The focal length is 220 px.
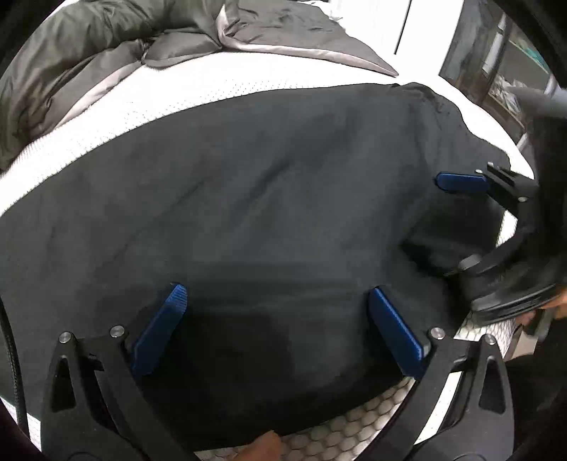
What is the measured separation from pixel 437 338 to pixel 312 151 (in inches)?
5.85

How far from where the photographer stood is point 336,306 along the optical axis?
0.378 feet

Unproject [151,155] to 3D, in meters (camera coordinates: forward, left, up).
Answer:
(0.149, 0.103, 0.058)

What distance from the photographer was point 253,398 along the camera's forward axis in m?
0.088

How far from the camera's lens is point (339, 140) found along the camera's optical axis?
0.168 meters

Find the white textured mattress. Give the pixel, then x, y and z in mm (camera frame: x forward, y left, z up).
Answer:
(220,89), at (297, 95, 226)

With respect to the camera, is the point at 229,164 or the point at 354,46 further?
the point at 354,46

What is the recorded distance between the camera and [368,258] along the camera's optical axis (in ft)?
0.428

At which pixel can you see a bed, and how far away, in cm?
[198,89], 29.8 cm

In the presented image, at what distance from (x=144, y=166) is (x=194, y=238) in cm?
8.0

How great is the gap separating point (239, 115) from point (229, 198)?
3.32 inches

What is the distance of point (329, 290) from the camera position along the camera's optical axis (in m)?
0.119

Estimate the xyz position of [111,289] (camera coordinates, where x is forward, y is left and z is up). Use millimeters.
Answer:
(105, 107, -40)

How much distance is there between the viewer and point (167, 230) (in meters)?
0.127

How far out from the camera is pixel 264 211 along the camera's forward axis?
135 millimetres

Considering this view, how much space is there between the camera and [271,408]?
0.282 ft

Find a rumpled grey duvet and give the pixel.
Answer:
[106,46]

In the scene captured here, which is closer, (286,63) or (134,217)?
(134,217)

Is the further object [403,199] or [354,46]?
[354,46]

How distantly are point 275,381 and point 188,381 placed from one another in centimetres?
4.8

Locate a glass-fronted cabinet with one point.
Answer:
(496, 71)
